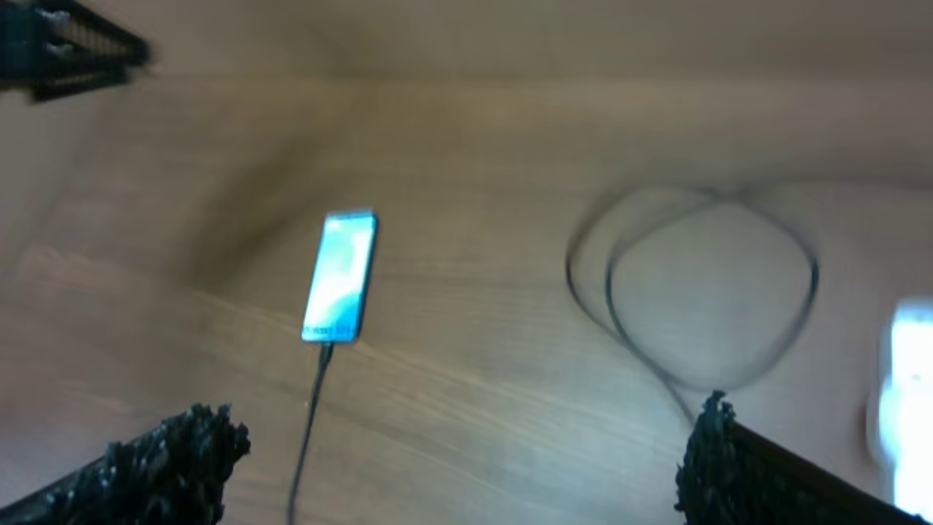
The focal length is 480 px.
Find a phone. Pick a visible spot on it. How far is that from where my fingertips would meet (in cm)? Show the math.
Where the fingertips would meet: at (461, 434), depth: about 9.5 cm
Phone: at (347, 238), depth: about 58.1 cm
Forward = object depth - fingertip depth = 58.1 - 9.5 = 48.6 cm
Right of the fingertips: about -14.0 cm
Down from the fingertips: about -6.2 cm
Total distance = sqrt(forward^2 + right^2 + down^2) = sqrt(48.6^2 + (-14.0)^2 + (-6.2)^2) = 51.0 cm
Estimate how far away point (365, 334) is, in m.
0.526
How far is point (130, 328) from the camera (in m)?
0.656
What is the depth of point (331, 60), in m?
0.713
